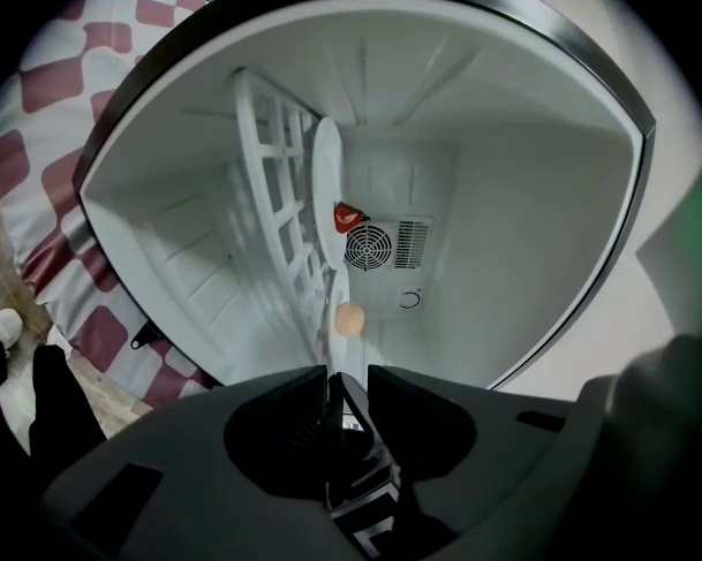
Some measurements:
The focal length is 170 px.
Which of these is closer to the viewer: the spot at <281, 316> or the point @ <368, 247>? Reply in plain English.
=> It looks like the point @ <368, 247> is nearer.
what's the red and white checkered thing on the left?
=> It looks like a piece of patterned cloth, maybe a tablecloth.
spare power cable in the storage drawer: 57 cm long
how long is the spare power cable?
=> The spare power cable is 57 cm long.
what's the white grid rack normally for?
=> It's normally used as a shelf or divider to hold items inside the compartment.
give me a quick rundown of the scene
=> A wrist or gripper camera is looking into an open white compartment, with dark gripper jaws at the bottom. Inside are a white grid rack, white plate-like pieces, a small red item and a round pale orange item. A red and white checkered cloth is outside on the left.
